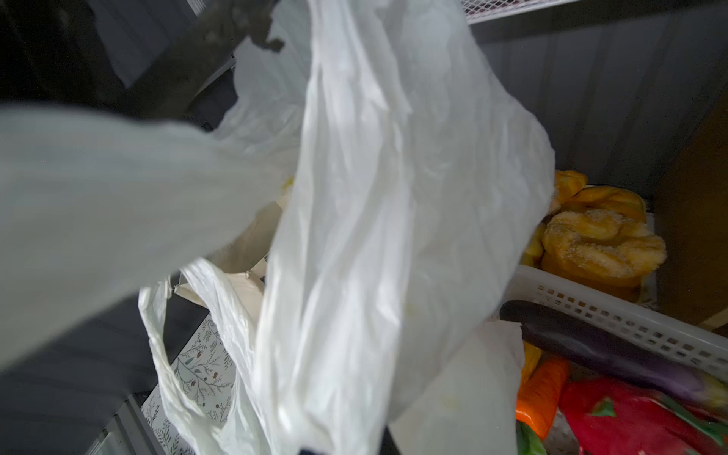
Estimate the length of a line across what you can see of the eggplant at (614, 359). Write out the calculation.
Real span ≈ 4.2 cm
Endpoints: (608, 376), (623, 339)
Span in the image = √((623 − 608)² + (376 − 339)²) = 40 px
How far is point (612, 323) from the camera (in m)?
0.301
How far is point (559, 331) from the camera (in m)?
0.310
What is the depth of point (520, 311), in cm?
33.5
